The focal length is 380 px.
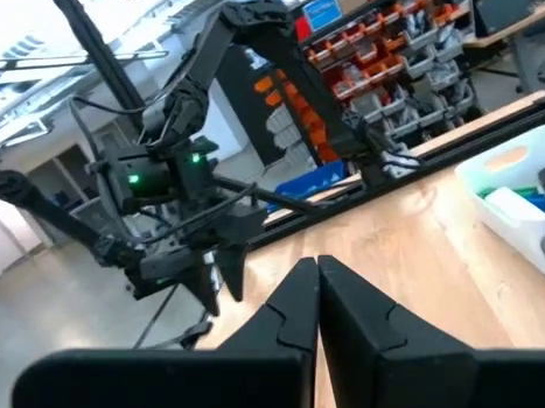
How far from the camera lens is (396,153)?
0.78m

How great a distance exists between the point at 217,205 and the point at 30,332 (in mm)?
4320

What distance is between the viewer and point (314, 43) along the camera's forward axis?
7.473 feet

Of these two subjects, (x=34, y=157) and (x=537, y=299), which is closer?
(x=537, y=299)

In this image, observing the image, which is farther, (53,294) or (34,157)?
(34,157)

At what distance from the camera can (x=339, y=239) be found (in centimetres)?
68.1

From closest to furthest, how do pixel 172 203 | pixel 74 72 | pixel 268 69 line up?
pixel 172 203 → pixel 268 69 → pixel 74 72

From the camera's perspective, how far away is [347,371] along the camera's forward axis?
0.07 metres

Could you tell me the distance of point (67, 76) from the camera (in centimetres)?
474.8

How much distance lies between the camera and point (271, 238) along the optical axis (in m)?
0.82

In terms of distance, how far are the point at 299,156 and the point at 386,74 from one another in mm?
1066

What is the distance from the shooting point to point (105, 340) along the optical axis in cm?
309.9

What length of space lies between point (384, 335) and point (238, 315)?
591 mm

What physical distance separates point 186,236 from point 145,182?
0.251 feet

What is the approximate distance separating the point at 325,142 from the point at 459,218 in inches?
94.86

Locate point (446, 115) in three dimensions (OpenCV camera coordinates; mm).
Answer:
(1094, -553, 2333)

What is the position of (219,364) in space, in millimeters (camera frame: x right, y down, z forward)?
(-5, 14, 34)

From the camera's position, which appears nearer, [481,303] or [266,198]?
[481,303]

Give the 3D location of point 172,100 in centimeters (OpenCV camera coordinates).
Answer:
(-12.0, -12.4, 45.0)

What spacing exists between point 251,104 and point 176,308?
2.34 m

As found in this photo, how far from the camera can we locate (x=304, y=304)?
73 millimetres

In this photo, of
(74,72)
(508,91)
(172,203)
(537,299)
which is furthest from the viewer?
(74,72)

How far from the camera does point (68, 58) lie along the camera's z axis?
171.46 inches
